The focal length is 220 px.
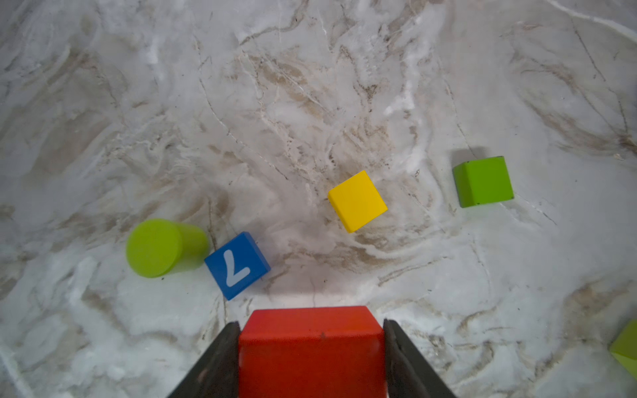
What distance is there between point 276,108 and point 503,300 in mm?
212

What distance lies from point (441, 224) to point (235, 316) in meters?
0.158

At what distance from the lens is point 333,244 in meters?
0.161

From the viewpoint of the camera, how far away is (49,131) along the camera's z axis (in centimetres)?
16.6

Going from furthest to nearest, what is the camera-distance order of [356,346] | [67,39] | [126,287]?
[67,39]
[126,287]
[356,346]

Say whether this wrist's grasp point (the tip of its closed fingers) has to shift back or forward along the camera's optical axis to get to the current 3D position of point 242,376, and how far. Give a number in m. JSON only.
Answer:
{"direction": "back", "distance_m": 0.020}

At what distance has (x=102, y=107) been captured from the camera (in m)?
0.169

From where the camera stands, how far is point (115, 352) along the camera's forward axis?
5.81 inches

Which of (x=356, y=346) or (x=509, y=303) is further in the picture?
(x=509, y=303)

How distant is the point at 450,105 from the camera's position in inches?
7.03

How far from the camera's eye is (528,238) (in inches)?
6.54

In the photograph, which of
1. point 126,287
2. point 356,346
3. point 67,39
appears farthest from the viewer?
point 67,39

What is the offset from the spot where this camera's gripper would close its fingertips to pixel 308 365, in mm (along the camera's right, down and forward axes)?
(-2, -1, -18)

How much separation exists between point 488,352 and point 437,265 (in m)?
0.063

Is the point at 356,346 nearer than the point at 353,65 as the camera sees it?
Yes

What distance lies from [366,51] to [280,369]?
208 millimetres

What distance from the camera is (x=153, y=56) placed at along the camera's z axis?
0.176 metres

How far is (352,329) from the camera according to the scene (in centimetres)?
8.1

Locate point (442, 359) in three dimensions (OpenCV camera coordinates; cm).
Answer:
(8.7, 9.6, 15.3)

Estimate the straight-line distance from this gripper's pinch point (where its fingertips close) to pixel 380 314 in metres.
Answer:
0.079

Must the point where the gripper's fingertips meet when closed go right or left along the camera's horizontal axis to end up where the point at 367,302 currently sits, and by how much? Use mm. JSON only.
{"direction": "right", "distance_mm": 37}

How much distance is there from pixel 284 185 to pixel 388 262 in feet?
0.298

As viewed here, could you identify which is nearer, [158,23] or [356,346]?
[356,346]

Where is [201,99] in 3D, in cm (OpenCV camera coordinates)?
(-8.8, -7.9, 17.3)

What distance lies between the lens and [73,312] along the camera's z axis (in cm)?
15.0

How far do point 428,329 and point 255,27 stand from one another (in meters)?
0.252

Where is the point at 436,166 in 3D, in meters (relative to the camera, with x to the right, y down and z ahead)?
(0.093, -0.030, 0.171)
